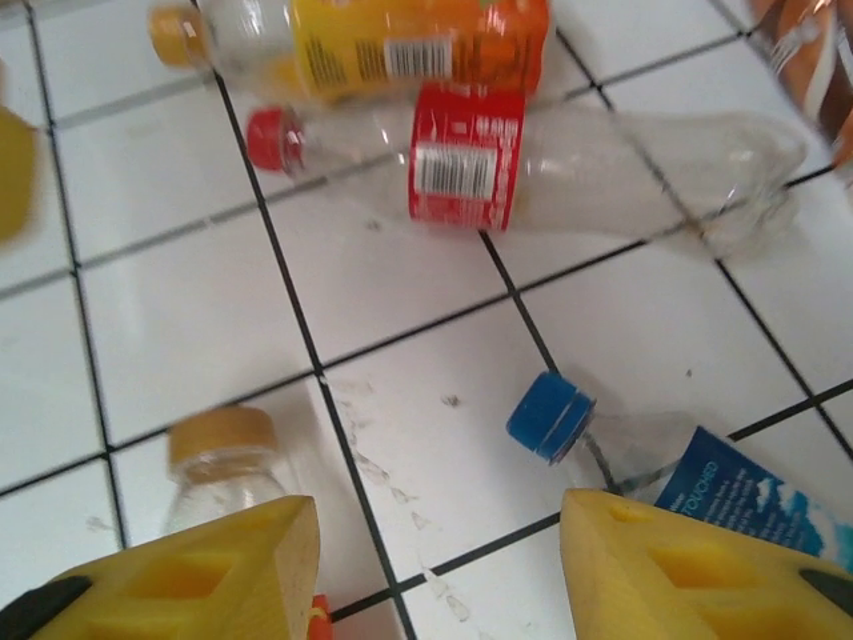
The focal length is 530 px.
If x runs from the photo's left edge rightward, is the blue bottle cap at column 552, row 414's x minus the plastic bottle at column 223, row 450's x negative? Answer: no
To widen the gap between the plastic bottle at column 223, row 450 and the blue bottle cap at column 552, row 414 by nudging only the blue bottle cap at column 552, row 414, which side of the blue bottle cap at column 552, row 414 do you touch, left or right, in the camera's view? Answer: left
